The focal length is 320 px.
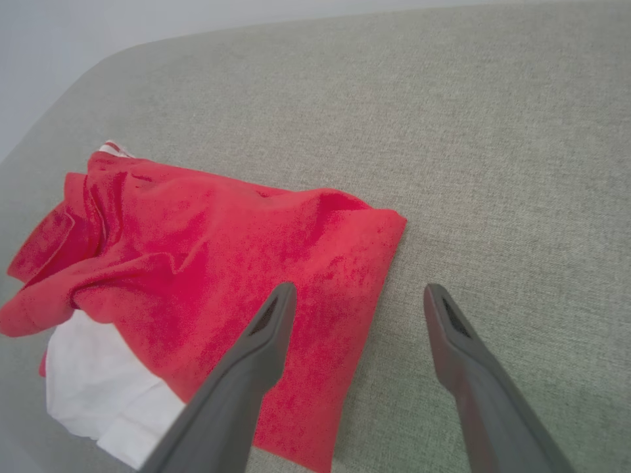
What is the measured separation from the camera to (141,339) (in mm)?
164

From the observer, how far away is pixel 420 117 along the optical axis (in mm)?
215

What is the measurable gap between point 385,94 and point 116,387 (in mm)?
257

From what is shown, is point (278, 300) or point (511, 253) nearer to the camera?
point (278, 300)

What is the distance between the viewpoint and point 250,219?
0.558 ft

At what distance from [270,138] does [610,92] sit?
23.2 cm

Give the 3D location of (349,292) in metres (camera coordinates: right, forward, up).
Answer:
(0.016, 0.152, -0.027)

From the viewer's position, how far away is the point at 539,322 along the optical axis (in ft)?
0.450

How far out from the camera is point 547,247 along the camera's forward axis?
149mm

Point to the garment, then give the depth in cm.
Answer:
(198, 263), 17.2 cm

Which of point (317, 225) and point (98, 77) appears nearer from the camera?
point (317, 225)

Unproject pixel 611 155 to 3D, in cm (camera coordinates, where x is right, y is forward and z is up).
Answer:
(16.1, 15.7, 4.5)

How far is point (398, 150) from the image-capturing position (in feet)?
0.683

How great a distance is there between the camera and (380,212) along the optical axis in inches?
6.56

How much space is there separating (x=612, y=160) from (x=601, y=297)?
0.080m

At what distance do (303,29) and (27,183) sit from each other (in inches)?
14.11

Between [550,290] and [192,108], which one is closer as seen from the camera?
[550,290]

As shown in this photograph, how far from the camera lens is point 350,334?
0.148 meters
